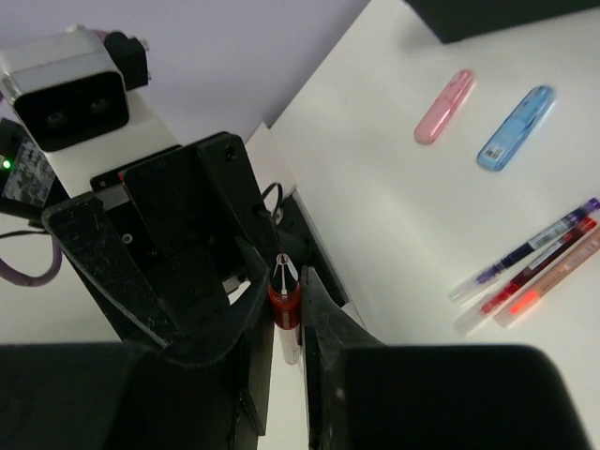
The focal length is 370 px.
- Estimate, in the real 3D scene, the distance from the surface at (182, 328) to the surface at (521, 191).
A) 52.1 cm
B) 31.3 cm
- B
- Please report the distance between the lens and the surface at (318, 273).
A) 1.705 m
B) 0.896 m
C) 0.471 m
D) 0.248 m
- C
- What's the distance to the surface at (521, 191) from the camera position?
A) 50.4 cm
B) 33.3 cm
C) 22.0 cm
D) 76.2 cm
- B
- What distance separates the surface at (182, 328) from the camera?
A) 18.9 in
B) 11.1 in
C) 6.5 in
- C
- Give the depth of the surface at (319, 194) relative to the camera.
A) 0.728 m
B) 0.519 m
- B
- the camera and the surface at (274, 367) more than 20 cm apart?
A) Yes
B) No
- A
